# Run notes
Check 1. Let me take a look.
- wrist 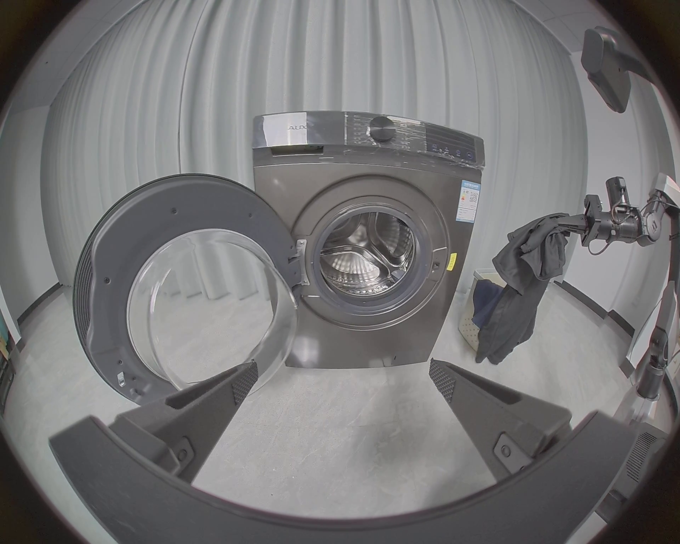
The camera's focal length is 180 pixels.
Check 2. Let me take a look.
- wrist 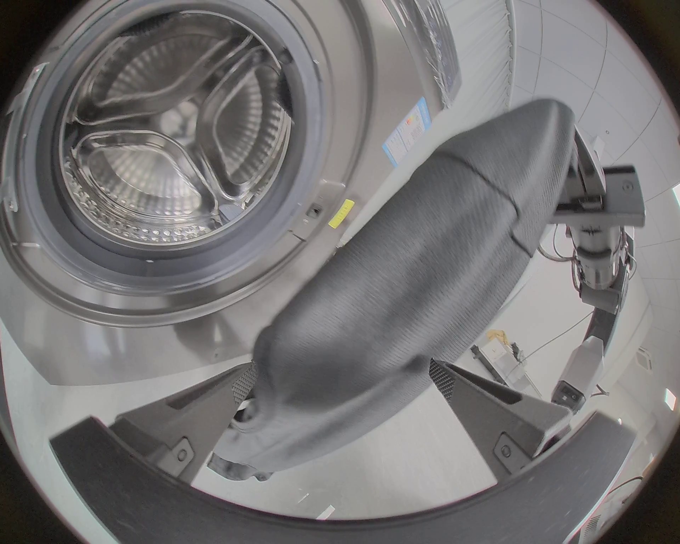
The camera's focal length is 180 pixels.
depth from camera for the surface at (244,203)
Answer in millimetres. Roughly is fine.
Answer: 467
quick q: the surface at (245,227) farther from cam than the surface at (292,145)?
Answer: yes
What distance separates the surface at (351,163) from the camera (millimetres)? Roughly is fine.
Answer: 241
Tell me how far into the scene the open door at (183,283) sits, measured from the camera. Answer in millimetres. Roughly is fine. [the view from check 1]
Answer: 937
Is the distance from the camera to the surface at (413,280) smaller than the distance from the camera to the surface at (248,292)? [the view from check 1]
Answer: yes
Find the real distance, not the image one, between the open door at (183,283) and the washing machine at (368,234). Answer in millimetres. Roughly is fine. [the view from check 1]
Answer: 1139
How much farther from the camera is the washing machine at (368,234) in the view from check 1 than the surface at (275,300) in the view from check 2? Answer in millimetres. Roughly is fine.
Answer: 387
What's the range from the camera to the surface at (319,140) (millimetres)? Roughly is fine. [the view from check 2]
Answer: 185
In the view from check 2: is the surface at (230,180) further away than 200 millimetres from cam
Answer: yes
